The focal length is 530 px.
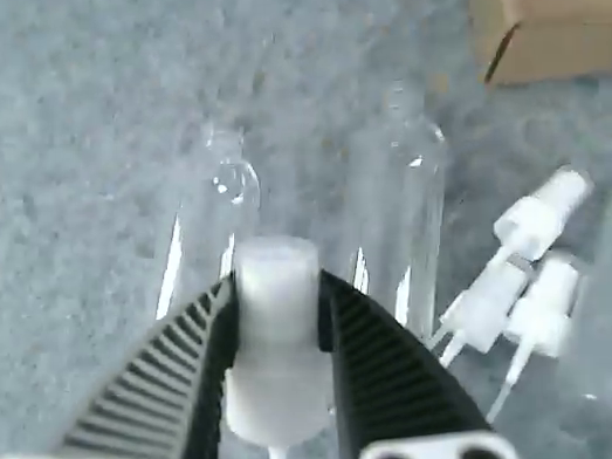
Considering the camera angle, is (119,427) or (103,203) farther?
(103,203)

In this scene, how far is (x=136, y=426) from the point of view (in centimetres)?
8.5

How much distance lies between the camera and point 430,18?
268 millimetres

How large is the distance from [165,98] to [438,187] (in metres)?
0.147

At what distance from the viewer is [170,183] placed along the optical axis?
0.878 ft

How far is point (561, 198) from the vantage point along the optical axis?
0.748ft

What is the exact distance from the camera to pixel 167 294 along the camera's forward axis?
0.843 ft

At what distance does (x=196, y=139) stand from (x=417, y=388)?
0.206 m

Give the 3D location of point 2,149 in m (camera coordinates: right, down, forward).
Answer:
(-0.163, -0.043, 0.286)

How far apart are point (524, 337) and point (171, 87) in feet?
0.689

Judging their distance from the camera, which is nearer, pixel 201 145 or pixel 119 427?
pixel 119 427

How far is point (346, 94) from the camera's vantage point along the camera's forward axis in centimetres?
26.4

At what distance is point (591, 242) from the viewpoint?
234 millimetres

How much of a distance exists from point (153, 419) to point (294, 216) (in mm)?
174

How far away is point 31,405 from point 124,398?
0.199m

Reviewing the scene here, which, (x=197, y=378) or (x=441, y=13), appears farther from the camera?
(x=441, y=13)

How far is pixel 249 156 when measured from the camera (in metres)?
0.264

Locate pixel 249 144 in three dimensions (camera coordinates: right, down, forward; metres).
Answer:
(-0.028, -0.043, 0.266)

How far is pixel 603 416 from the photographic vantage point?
0.711ft

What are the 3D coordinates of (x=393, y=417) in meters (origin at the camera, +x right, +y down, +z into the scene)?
(0.014, 0.031, 0.087)

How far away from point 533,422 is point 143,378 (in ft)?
0.599
